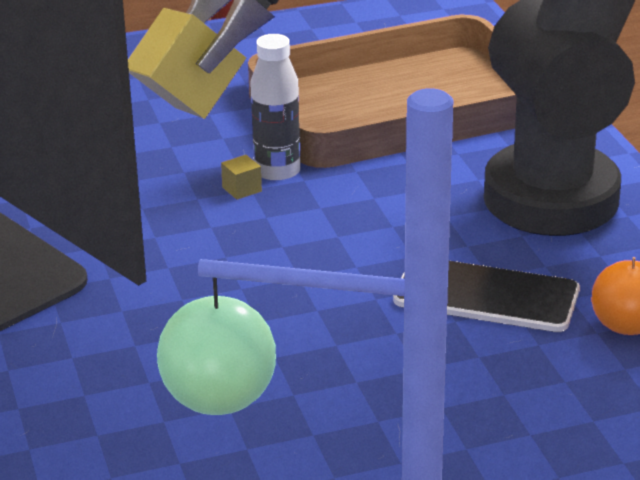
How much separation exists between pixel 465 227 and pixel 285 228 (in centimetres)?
16.5

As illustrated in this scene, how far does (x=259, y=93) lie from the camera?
159.7 cm

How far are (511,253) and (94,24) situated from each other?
0.510 m

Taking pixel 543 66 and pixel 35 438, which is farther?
pixel 543 66

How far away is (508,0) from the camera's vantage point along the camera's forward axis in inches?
135.66

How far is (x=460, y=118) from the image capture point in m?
1.689

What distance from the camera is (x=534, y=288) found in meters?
1.466

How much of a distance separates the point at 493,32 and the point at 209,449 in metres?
0.485

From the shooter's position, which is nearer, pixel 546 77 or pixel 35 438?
pixel 35 438

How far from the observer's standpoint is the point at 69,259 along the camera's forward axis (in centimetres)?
151.2

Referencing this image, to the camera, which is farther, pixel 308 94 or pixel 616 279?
pixel 308 94

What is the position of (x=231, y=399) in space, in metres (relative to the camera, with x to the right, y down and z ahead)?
(-0.049, 0.088, 0.940)

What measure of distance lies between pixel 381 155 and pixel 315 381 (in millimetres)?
366

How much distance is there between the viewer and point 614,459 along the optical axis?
1.287 meters

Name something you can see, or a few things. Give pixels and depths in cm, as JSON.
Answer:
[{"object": "ball", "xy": [216, 355], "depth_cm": 92.9}, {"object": "cube", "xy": [177, 63], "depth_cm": 137.3}]

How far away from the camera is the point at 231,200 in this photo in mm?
1612

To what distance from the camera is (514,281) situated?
1.475 meters

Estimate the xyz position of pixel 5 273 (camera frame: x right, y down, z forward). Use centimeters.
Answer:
(-27.5, 2.9, 149.5)
